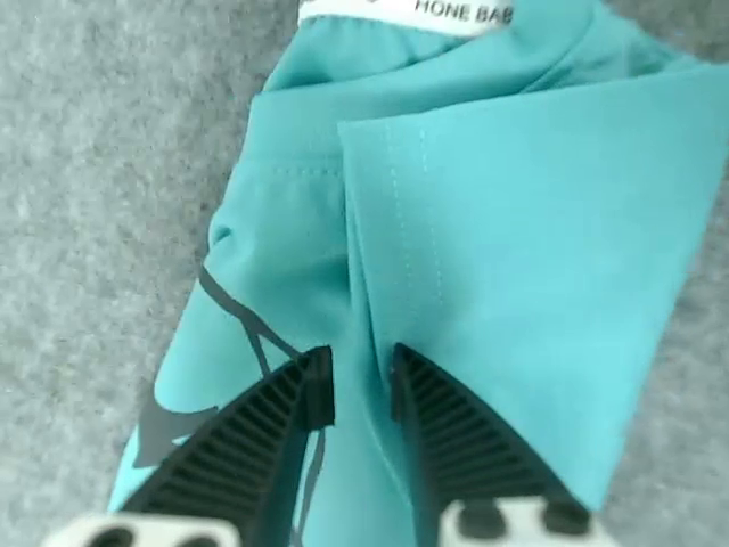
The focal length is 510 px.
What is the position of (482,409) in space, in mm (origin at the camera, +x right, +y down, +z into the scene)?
(25, 28, 106)

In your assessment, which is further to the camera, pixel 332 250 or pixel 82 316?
pixel 82 316

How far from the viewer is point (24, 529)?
18.7 centimetres

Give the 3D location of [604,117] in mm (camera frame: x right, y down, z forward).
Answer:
(60, -39, 128)

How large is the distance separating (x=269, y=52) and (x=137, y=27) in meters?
0.046

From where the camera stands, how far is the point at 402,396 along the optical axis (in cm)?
11.6

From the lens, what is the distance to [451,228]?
0.138m

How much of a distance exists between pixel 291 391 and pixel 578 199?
8.8 centimetres

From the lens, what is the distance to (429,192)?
13.5 centimetres

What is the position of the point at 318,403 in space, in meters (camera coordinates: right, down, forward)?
(-0.010, 0.031, 0.122)

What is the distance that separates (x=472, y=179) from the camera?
0.134 meters

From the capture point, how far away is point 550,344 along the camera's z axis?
5.45 inches

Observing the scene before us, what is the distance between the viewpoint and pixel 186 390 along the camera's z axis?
0.466 ft

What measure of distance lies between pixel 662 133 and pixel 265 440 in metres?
0.119

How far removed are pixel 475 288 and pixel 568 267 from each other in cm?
2.5

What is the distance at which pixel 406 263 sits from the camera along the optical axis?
139 millimetres

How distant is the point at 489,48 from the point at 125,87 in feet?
0.380

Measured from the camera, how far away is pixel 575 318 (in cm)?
14.0

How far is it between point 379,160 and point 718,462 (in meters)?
0.123

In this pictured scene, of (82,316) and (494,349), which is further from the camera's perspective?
(82,316)

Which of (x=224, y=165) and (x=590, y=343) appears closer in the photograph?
(x=590, y=343)
